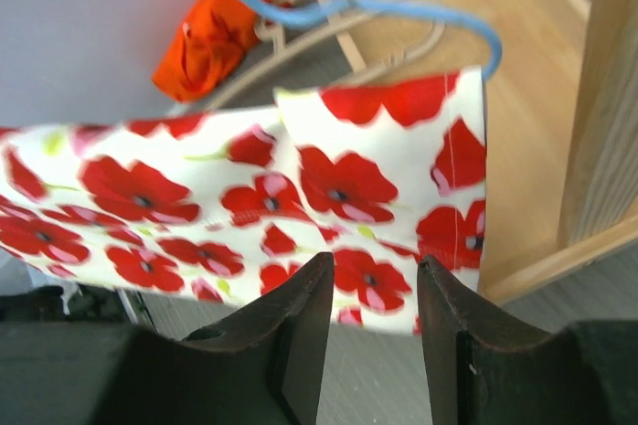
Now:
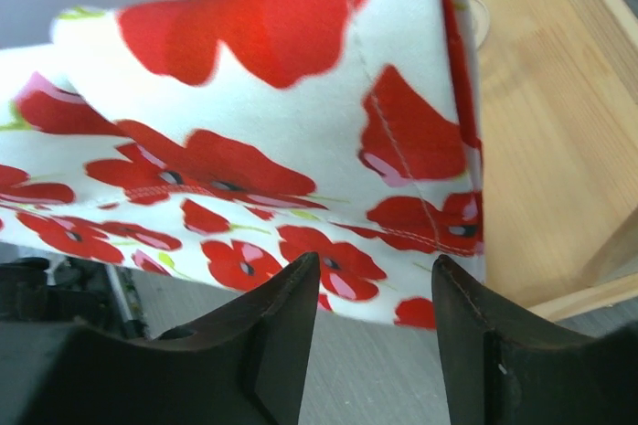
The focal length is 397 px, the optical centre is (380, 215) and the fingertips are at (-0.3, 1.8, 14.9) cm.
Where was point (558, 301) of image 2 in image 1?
[540, 263]
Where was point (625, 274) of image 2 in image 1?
[596, 231]
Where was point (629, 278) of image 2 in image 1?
[601, 234]
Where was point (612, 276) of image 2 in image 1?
[581, 231]
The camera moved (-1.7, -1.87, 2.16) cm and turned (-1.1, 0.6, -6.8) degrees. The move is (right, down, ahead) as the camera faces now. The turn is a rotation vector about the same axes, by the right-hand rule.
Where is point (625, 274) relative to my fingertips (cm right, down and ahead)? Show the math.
Same point in image 1: (596, 231)
Lens distortion: small
Corrected for the turn = (596, 231) rotated by (1.1, -0.6, 6.8) degrees = (587, 248)
Shift in x = 587 - 625 = -38 px
Pixels from centre = 587 - 380 = 207 px
Depth = (focal length · move right - pixels from centre · move ahead) / shift = (397 · (-1.7) - 207 · 2.16) / (-38) = (-674.9 - 447.12) / (-38) = -1122.02 / (-38) = 29.5 cm
Right of the camera ≈ 18.4 cm
Down from the camera ≈ 4.5 cm
Offset = (right, down, depth) - fingertips = (18.4, 4.5, 29.5) - (-0.3, 1.8, 14.9) = (18.7, 2.7, 14.6) cm
If I closed now, would that point be between the fingertips? no
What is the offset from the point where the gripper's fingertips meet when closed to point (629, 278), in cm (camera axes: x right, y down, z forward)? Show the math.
Same point in image 1: (601, 234)
Lens distortion: small
Corrected for the turn = (601, 234) rotated by (1.1, -0.6, 6.8) degrees = (592, 252)
Shift in x = 592 - 629 = -37 px
Pixels from centre = 592 - 380 = 212 px
Depth = (focal length · move right - pixels from centre · move ahead) / shift = (397 · (-1.7) - 212 · 2.16) / (-37) = (-674.9 - 457.92) / (-37) = -1132.82 / (-37) = 30.6 cm
Right of the camera ≈ 19.4 cm
Down from the camera ≈ 4.9 cm
Offset = (right, down, depth) - fingertips = (19.4, 4.9, 30.6) - (-0.3, 1.8, 14.9) = (19.7, 3.1, 15.7) cm
If I closed now, would that point be between the fingertips? no
